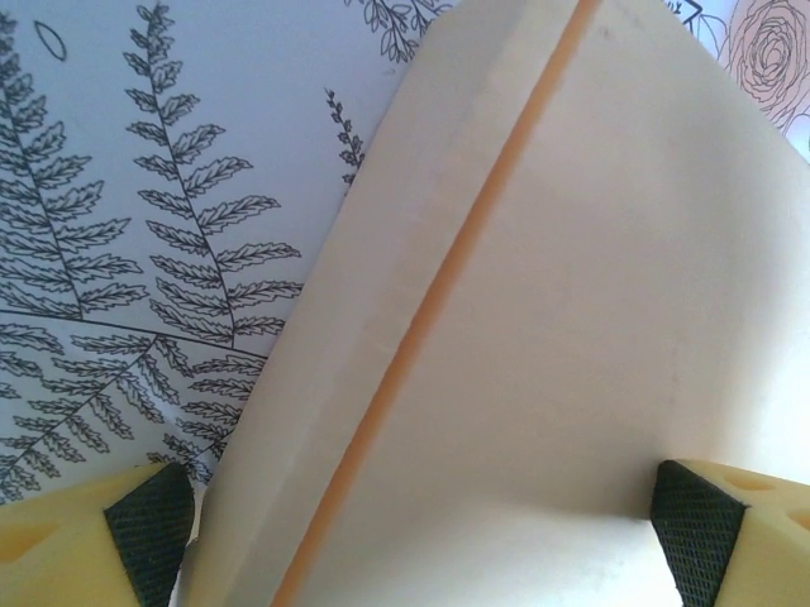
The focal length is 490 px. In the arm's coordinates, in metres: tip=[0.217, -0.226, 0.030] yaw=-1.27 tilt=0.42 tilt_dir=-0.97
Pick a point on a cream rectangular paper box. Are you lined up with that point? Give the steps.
Cream rectangular paper box: pixel (558, 291)
Spot straight below the gripper: (418, 484)
Gap right in the picture ≈ 0.021 m
Gap up in the picture ≈ 0.038 m
Picture right, in the arm's axes = (cos(yaw), sin(yaw)) = (cos(-1.27), sin(-1.27)) = (0.296, -0.955)
Picture up, in the arm's axes = (-sin(yaw), cos(yaw)) = (0.955, 0.296)
Move = gap right × picture right + gap up × picture up = 0.021 × (0.296, -0.955) + 0.038 × (0.955, 0.296) = (0.043, -0.009) m
New position = tip + move = (0.217, -0.226) + (0.043, -0.009) = (0.260, -0.235) m
Length of the move = √(0.043² + (-0.009)²) = 0.044 m
Lined up (within 0.02 m)? 0.044 ≥ 0.02, so no
